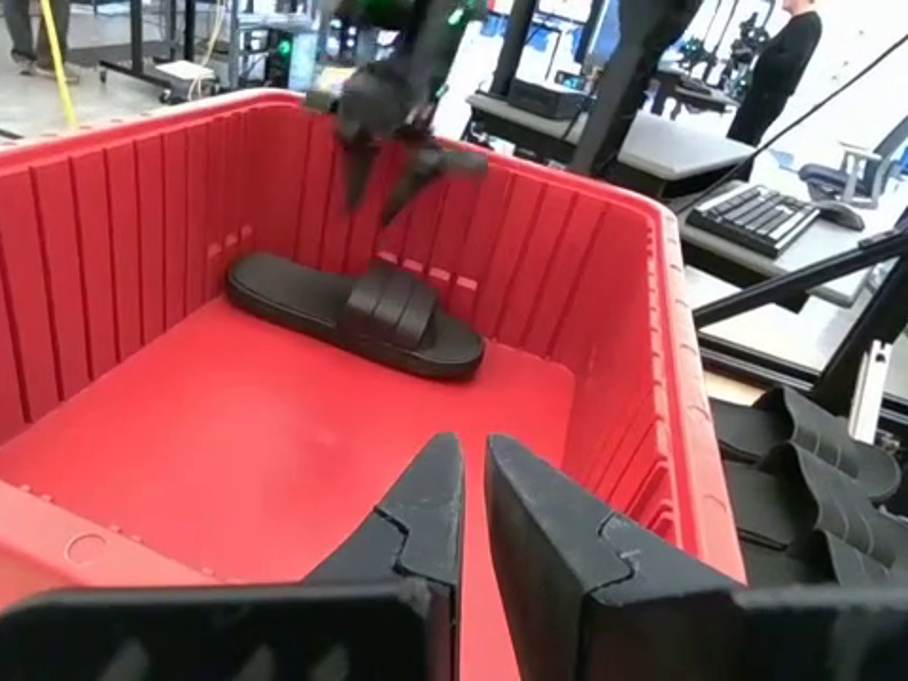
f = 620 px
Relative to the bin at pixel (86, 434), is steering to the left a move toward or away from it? toward
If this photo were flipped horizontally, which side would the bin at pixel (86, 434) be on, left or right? right
